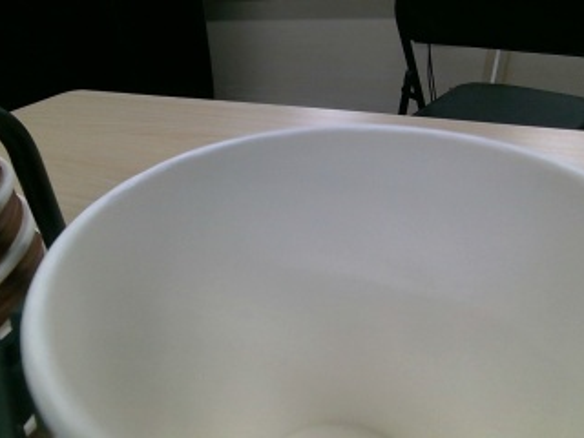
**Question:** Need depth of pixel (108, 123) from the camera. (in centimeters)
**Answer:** 46cm

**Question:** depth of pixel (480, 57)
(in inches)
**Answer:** 49in

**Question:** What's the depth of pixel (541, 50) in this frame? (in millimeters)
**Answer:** 749mm

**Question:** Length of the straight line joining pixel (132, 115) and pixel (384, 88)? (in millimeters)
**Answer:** 1187mm

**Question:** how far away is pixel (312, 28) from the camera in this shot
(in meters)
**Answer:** 1.47m

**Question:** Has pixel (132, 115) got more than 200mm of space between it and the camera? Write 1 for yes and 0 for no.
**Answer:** 1

